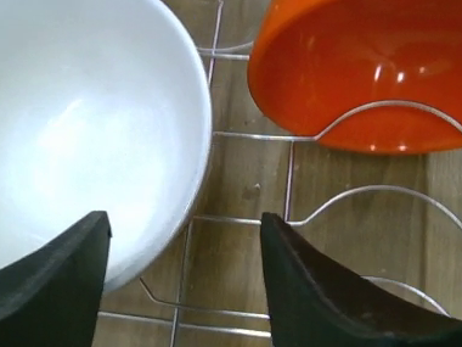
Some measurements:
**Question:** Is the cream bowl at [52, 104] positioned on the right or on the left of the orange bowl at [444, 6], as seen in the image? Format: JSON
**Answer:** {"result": "left"}

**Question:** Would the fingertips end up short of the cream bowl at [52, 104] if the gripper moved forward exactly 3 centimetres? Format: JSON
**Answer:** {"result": true}

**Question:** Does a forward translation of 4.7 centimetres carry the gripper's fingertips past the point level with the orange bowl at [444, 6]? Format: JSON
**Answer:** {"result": false}

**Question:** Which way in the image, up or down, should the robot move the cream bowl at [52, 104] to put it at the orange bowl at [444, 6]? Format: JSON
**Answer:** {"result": "up"}

